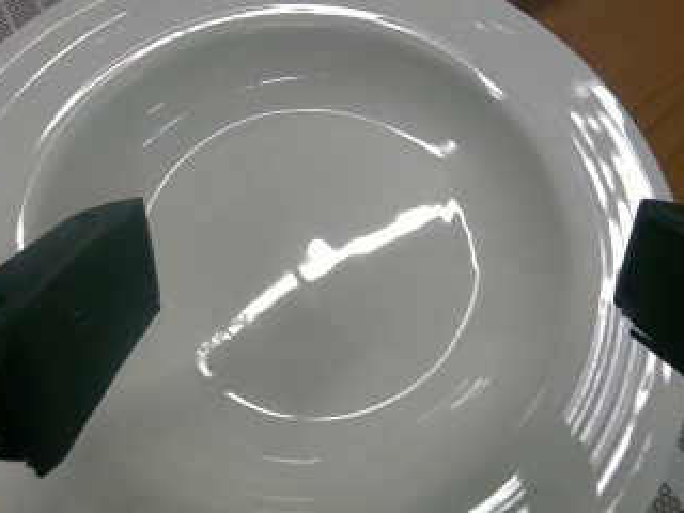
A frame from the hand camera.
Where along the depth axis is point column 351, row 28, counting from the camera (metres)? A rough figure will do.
0.17 m
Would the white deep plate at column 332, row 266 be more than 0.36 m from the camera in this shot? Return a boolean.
false
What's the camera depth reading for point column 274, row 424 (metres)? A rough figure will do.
0.13 m
